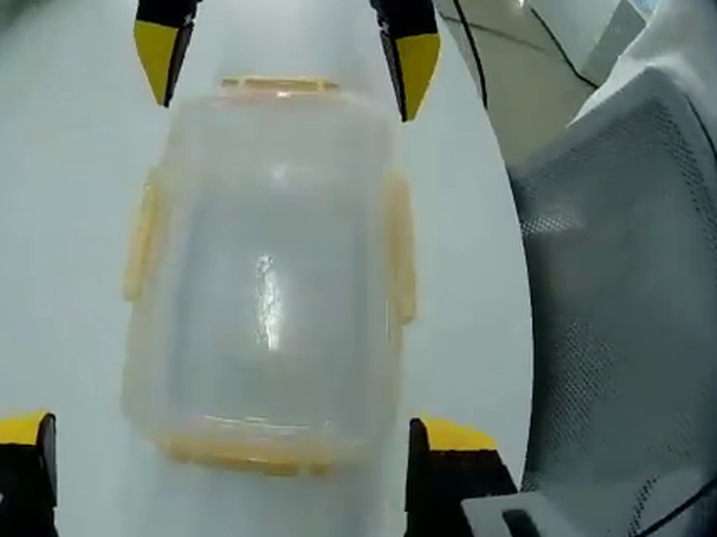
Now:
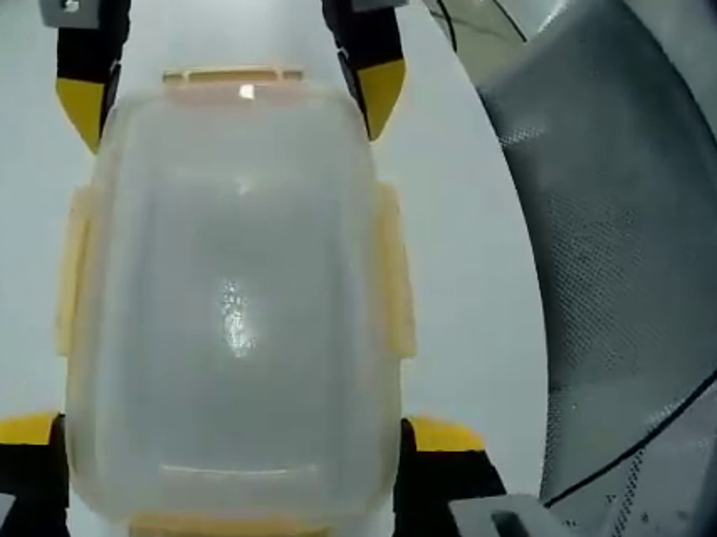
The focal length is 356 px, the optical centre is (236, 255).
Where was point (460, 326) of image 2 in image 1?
hidden
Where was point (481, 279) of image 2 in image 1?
[467, 407]
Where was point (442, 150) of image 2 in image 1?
[456, 261]
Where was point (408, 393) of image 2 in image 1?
[371, 510]
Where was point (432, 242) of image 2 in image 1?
[423, 372]
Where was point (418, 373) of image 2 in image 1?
[384, 494]
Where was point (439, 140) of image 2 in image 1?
[454, 248]
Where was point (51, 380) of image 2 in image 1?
[64, 465]
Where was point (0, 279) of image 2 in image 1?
[17, 371]
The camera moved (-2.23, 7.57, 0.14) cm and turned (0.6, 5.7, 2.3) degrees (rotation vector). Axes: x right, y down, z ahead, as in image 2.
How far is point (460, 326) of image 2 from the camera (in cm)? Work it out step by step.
In image 1: hidden, so can't triangulate
Depth ≈ 17.3 cm
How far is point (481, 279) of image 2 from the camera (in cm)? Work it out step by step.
In image 1: (467, 407)
Lens distortion: too large to triangulate
Depth ≈ 18.2 cm
